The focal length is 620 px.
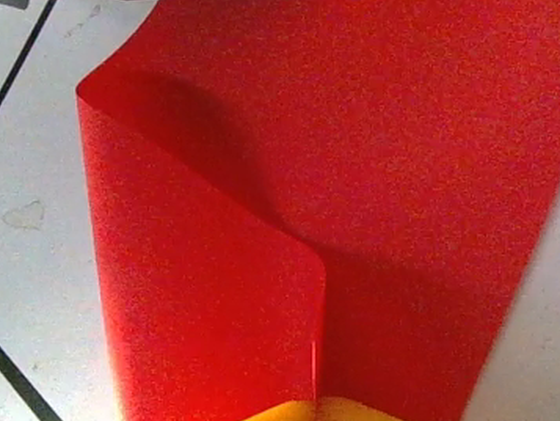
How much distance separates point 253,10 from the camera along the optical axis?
12.7 centimetres

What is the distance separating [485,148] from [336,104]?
0.03 metres

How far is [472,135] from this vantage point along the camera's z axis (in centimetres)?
9.6

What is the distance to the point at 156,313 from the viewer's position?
0.12m

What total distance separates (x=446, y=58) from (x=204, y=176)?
50 millimetres

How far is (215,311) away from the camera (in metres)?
0.11

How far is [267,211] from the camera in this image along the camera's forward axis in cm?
11.3

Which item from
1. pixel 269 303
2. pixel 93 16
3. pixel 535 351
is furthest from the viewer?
pixel 93 16

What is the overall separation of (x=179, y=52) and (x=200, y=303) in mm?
56

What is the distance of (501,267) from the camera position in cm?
9.0

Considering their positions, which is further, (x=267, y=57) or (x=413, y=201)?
(x=267, y=57)

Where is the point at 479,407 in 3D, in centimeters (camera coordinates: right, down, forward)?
(2.8, 2.8, 8.7)

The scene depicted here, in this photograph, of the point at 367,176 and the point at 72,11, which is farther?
the point at 72,11

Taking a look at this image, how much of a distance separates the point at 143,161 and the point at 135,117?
0.01 metres

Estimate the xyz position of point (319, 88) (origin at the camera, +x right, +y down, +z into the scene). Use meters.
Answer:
(0.007, -0.022, 0.114)

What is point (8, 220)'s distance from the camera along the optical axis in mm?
156

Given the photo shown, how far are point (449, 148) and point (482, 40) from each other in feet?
0.06

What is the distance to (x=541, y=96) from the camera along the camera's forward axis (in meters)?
0.09

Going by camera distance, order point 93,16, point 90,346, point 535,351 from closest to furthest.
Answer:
point 535,351 < point 90,346 < point 93,16

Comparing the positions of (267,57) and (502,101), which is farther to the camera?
(267,57)

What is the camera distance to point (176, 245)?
0.394 feet

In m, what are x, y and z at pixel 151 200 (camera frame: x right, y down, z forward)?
(-0.026, -0.002, 0.126)

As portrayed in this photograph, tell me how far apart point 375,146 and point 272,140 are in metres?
0.02
